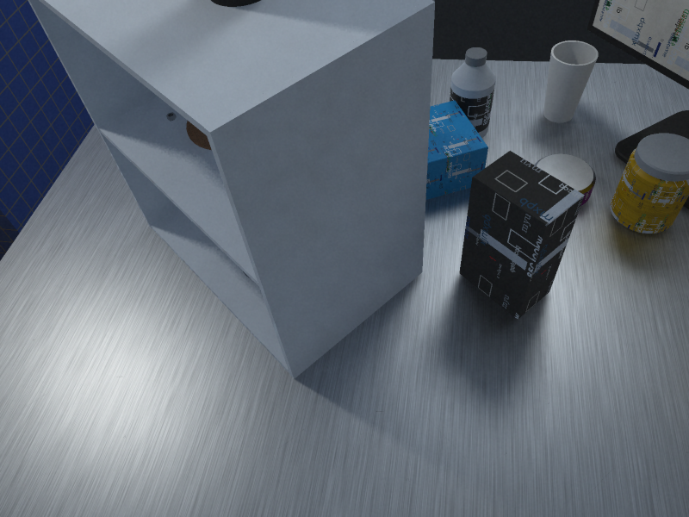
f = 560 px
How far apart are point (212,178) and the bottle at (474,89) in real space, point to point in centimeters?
42.4 cm

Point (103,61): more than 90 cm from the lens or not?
no

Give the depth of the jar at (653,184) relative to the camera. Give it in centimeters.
67.6 cm

